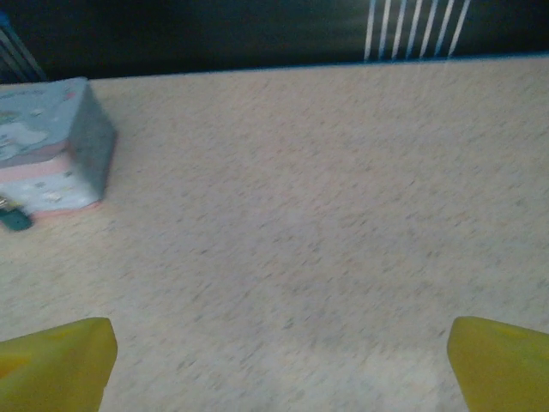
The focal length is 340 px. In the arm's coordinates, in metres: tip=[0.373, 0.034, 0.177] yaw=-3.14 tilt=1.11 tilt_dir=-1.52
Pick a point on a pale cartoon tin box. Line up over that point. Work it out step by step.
Pale cartoon tin box: at (57, 135)
Spot straight below the gripper: (304, 410)
Gap right in the picture ≈ -0.216 m
Gap up in the picture ≈ 0.213 m
Picture right, in the arm's axes = (cos(yaw), sin(yaw)) = (cos(-3.14), sin(-3.14)) = (-1.000, -0.002)
Picture up, in the arm's axes = (-sin(yaw), cos(yaw)) = (0.002, -1.000)
Move = gap right * picture right + gap up * picture up = -0.216 * (-1.000, -0.002) + 0.213 * (0.002, -1.000) = (0.216, -0.213) m
New position = tip + move = (0.373, 0.034) + (0.216, -0.213) = (0.589, -0.179) m
Length of the move = sqrt(0.216^2 + (-0.213)^2) = 0.303 m
Lined up already (within 0.02 m)? 0.303 >= 0.02, so no
